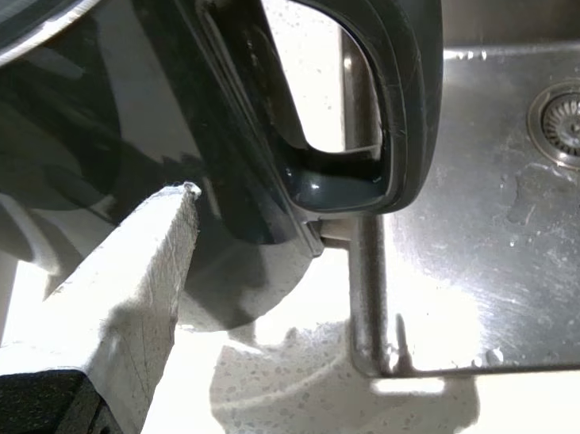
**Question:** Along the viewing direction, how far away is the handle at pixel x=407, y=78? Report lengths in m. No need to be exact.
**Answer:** 0.13

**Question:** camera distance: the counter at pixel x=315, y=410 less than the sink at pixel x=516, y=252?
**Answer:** yep

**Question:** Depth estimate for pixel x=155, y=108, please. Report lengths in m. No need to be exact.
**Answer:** 0.13

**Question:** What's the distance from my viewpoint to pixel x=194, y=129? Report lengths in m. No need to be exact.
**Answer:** 0.15

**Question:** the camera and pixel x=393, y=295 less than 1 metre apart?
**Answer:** yep

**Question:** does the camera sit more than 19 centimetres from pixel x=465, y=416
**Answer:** yep

